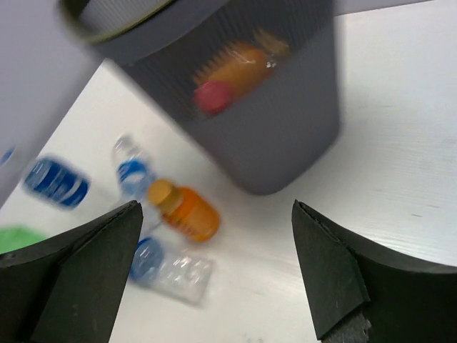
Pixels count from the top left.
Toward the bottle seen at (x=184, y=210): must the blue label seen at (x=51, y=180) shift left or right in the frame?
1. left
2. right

2. right

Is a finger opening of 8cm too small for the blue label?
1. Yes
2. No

2. No

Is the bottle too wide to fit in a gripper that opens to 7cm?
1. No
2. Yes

1. No

